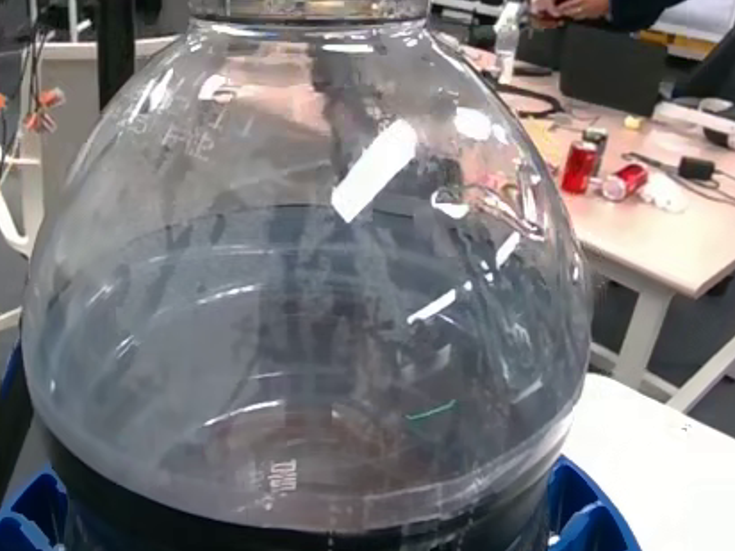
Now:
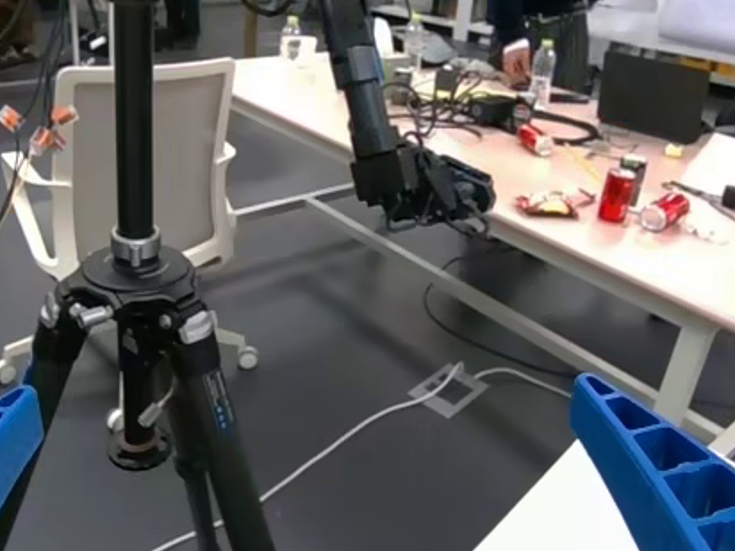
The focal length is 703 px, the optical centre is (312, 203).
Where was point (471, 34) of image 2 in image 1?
[435, 7]
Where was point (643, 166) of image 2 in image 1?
[604, 138]
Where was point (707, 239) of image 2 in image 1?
[664, 208]
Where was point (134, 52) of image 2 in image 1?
[117, 33]
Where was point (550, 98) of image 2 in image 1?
[514, 72]
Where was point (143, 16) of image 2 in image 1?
out of view
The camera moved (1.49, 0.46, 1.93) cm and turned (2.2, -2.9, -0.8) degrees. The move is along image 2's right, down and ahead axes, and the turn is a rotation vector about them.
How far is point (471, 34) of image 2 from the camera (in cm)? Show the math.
Same point in image 1: (435, 7)
Lens distortion: small
Corrected for the turn = (435, 7) rotated by (-2.2, 2.9, 0.8) degrees = (473, 36)
Disparity in x = 473 - 471 = 2 px, too small to triangulate
Depth ~ 658.4 cm
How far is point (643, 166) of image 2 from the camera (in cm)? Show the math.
Same point in image 1: (604, 138)
Lens distortion: small
Corrected for the turn = (604, 138) rotated by (-2.2, 2.9, 0.8) degrees = (646, 168)
Disparity in x = 646 - 643 = 3 px, too small to triangulate
Depth ~ 140.1 cm
